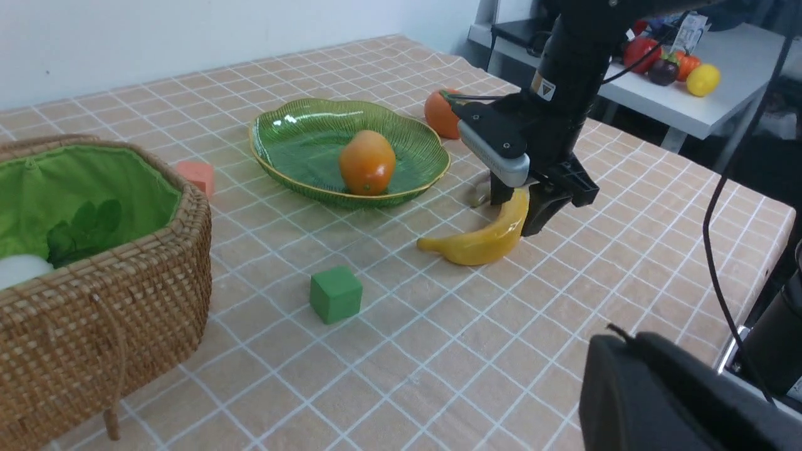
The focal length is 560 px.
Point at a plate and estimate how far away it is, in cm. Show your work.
Location: (302, 133)
Edges: (251, 148), (450, 160)
Apparent size = √((450 - 251)² + (160 - 148)²) = 199 px
Real size ≈ 25.3 cm
Distance from the camera = focal length · real size / apparent size = 560 · 25.3 / 199 = 71.2 cm
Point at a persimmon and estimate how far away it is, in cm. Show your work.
Location: (366, 155)
Edges: (338, 162), (395, 162)
Apparent size = 395 - 338 = 57 px
Real size ≈ 6.8 cm
Distance from the camera = focal length · real size / apparent size = 560 · 6.8 / 57 = 66.8 cm
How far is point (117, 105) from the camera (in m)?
0.794
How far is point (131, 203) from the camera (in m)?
0.476
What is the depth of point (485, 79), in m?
1.166
